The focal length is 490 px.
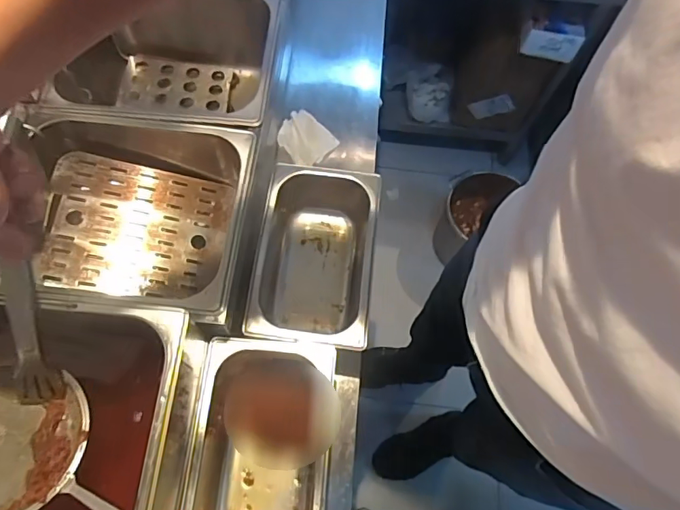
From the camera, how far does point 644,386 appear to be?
27.0 cm

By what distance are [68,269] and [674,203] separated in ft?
2.223

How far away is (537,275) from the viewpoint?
1.229 ft

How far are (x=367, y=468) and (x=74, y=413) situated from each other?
1.050m

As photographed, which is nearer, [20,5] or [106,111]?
[20,5]

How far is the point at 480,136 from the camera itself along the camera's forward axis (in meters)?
1.663

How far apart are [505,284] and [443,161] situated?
1.436 m

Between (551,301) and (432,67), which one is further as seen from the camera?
(432,67)

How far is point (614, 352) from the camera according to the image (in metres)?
0.286

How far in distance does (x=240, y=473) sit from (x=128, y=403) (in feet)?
0.581

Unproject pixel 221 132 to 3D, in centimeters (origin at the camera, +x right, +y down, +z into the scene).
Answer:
(-16.7, -17.3, 67.8)

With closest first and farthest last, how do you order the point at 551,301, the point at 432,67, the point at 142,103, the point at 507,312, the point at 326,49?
the point at 551,301
the point at 507,312
the point at 142,103
the point at 326,49
the point at 432,67

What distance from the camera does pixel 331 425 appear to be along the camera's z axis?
2.311 ft

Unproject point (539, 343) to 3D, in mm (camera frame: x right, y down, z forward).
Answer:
(149, 66, 374)

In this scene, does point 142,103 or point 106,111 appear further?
point 142,103

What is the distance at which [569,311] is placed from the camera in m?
0.328

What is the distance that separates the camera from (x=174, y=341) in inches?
19.72

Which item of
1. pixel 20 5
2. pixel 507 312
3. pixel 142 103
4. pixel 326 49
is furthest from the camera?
pixel 326 49

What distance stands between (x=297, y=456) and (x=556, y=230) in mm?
492

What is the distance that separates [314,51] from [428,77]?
449 millimetres

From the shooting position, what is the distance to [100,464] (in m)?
0.613

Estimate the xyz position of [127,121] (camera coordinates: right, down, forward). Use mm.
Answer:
(-300, -188, 674)

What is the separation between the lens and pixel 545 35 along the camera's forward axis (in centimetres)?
119.4
